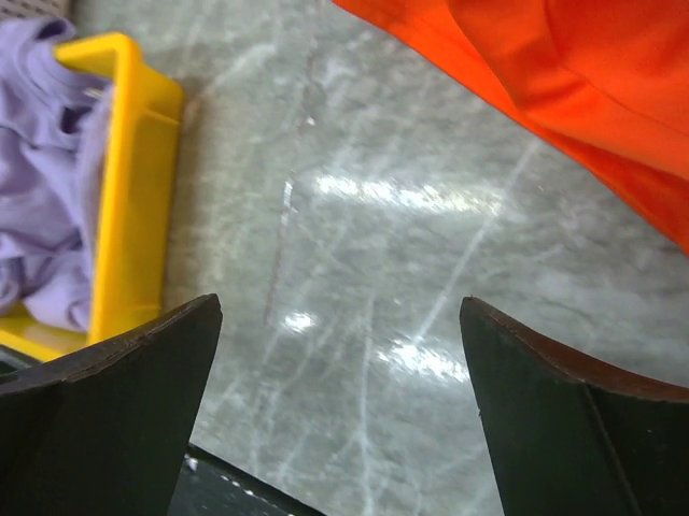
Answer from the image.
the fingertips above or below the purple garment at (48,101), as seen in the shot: below
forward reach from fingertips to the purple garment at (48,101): 255 millimetres
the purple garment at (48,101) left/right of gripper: left
